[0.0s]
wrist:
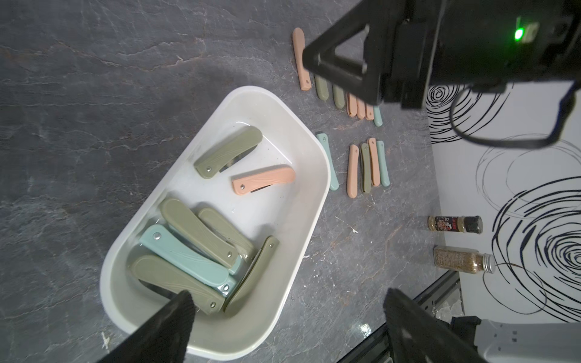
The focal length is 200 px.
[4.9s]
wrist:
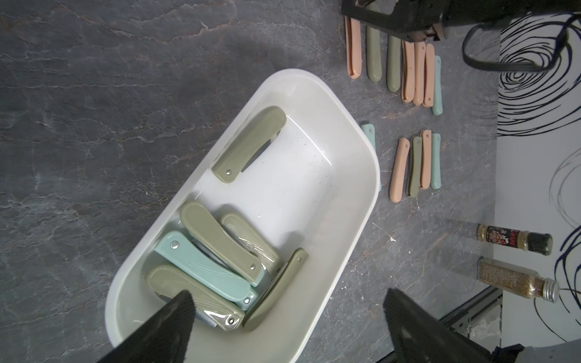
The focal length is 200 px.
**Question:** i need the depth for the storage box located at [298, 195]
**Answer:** ~25.2 cm

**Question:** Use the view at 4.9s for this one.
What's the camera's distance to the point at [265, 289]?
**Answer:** ~22.7 cm

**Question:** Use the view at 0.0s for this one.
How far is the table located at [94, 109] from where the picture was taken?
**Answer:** ~19.8 cm

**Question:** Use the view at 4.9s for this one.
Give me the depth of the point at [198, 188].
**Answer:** ~19.9 cm

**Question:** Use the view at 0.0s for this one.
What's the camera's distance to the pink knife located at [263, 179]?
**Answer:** ~28.4 cm

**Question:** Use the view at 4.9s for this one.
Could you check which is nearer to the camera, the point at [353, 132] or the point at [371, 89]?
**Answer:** the point at [353, 132]

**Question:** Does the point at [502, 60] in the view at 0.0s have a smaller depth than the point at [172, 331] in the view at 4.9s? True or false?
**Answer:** false

